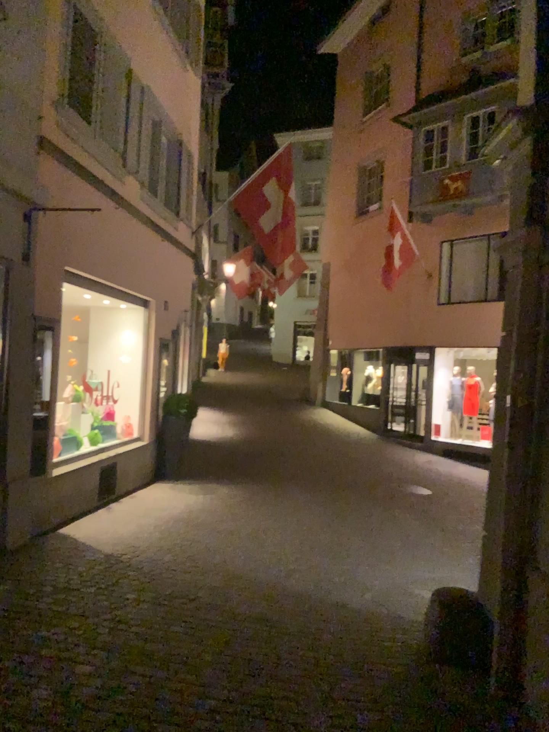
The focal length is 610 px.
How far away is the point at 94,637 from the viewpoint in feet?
12.0

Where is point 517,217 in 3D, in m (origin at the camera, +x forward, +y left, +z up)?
(3.86, -1.53, 0.88)

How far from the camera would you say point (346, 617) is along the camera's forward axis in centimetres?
448

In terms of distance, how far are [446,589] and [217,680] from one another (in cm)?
157

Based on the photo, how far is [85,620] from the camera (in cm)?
389

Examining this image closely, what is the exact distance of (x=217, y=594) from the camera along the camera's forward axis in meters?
4.66

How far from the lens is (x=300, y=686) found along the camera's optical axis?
3410mm

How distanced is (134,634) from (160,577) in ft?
3.51

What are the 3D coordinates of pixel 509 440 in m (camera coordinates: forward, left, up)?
(3.50, -1.34, -0.47)

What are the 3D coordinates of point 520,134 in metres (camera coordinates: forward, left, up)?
(3.79, -1.52, 1.38)

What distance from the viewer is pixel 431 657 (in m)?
3.72

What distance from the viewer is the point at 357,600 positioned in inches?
188

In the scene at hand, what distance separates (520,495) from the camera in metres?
3.38

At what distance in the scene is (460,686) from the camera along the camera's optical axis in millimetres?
3424
